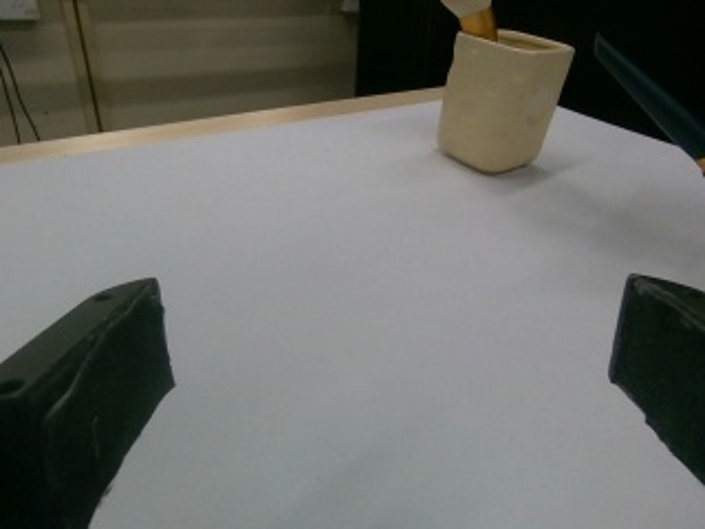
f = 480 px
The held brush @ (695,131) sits 294 millimetres from the camera.
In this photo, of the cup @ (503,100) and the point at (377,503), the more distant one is the cup @ (503,100).
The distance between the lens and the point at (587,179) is 460 millimetres.
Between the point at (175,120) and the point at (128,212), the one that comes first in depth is the point at (128,212).
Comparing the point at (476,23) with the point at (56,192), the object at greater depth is the point at (476,23).
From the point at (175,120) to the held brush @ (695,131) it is 1516 millimetres.
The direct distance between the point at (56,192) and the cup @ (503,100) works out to 355 millimetres.
